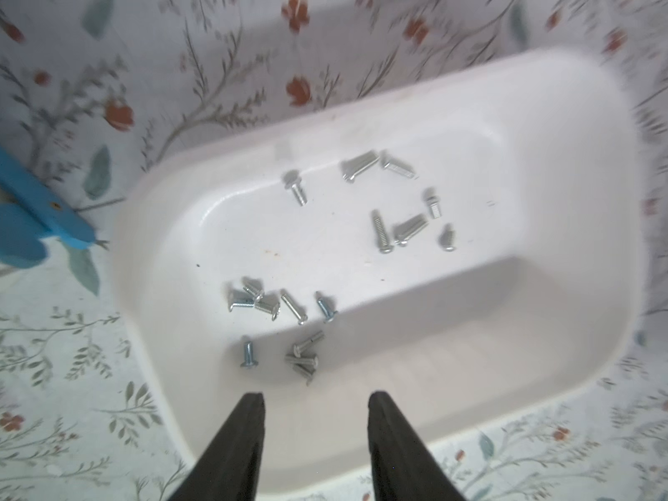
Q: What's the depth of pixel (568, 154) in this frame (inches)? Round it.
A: 7
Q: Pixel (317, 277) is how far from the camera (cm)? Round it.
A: 18
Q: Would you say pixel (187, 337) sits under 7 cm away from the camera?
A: No.
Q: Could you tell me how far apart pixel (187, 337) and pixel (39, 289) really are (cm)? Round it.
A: 9
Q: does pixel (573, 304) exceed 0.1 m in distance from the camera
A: Yes.
